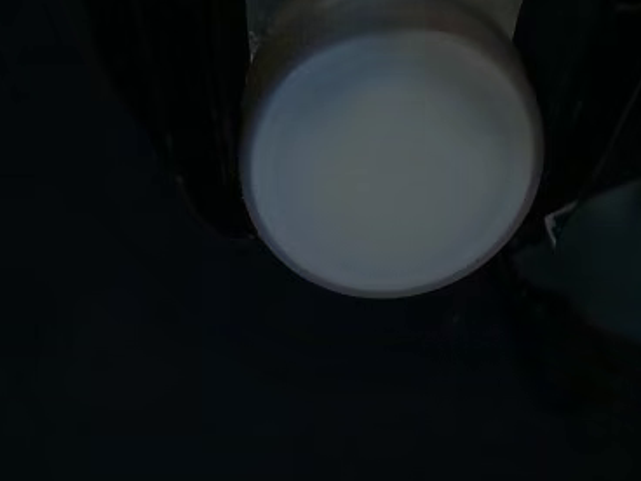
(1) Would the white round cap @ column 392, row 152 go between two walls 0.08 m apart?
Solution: yes
